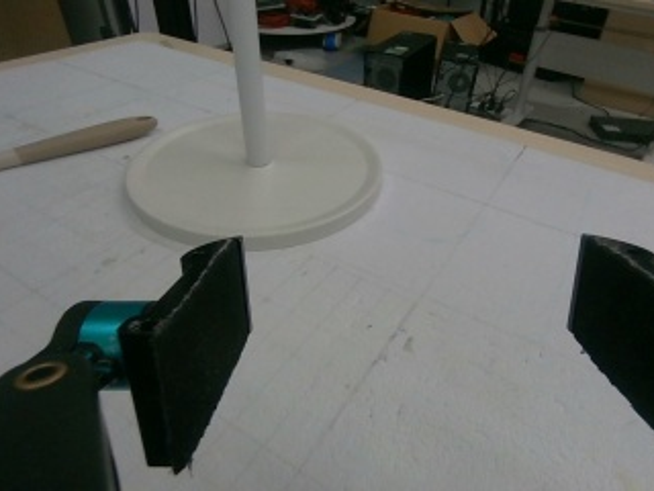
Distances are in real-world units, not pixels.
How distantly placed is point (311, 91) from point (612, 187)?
13.74 inches

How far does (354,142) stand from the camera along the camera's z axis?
413mm

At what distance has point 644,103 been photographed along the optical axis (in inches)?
81.90

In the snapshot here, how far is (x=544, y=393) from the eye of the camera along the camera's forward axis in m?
0.220

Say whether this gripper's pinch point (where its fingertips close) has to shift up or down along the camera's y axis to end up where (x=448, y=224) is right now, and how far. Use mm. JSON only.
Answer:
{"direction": "up", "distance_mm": 23}

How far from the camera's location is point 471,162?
410 millimetres

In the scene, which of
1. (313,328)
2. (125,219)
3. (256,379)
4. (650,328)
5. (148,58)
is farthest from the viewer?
(148,58)

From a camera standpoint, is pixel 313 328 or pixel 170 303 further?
pixel 313 328

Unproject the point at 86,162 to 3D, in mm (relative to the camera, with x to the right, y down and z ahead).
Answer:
(-208, -72, 403)

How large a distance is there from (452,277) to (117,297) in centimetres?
20.8

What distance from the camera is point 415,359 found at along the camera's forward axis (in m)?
0.238

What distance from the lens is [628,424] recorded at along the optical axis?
20.7 cm

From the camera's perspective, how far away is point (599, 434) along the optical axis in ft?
0.667

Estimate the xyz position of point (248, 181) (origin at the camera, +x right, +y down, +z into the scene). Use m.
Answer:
(-0.061, -0.051, 0.358)

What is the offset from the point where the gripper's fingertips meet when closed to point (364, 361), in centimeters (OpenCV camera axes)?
(0.2, 5.6, 12.7)

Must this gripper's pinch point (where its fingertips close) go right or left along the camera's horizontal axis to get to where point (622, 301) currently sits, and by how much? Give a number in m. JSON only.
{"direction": "right", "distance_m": 0.038}

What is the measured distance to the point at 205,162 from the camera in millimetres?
380

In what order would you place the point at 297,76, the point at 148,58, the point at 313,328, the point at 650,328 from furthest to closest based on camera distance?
1. the point at 148,58
2. the point at 297,76
3. the point at 313,328
4. the point at 650,328

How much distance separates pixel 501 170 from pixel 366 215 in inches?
5.90

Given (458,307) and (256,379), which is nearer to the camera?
(256,379)

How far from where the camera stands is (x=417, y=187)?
374mm

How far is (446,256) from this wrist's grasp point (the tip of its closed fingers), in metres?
0.204

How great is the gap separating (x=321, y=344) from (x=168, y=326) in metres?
0.184

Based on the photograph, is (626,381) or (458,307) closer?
(626,381)

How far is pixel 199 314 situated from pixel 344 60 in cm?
294.2

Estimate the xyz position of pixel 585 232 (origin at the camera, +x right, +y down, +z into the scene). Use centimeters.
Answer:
(20.0, -1.0, 32.8)

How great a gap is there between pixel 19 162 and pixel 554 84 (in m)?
2.780
